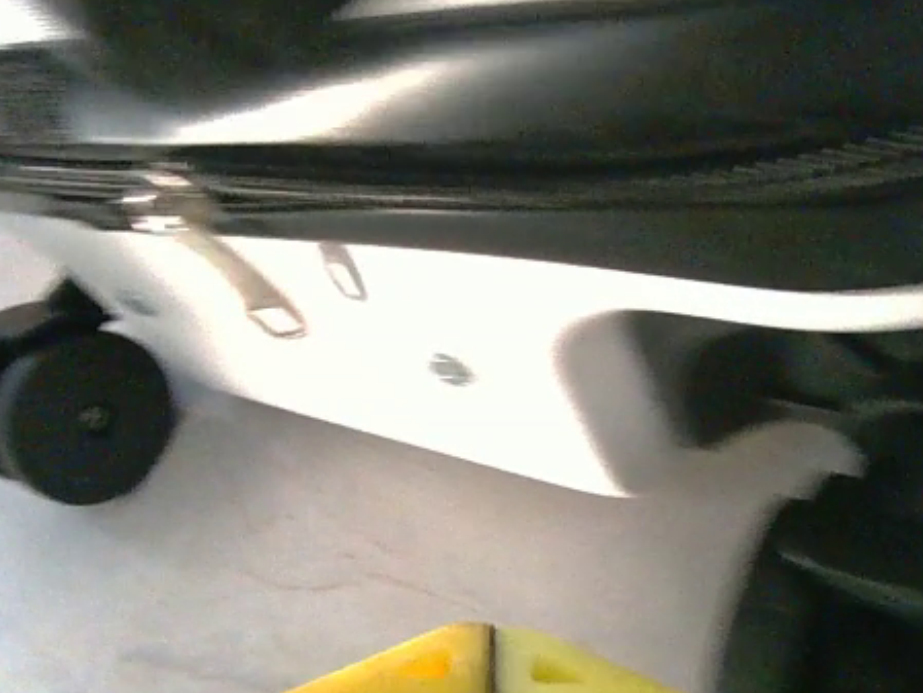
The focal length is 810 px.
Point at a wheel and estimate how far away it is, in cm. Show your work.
Pixel: (79, 426)
Opposite edges: (56, 345), (108, 501)
Apparent size = √((108 − 56)² + (501 − 345)²) = 164 px
True size ≈ 5.5 cm
Distance from the camera = focal length × true size ÷ apparent size = 810 × 5.5 ÷ 164 = 27.2 cm
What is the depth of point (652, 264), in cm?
9.6
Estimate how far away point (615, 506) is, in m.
0.202
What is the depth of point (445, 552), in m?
0.214
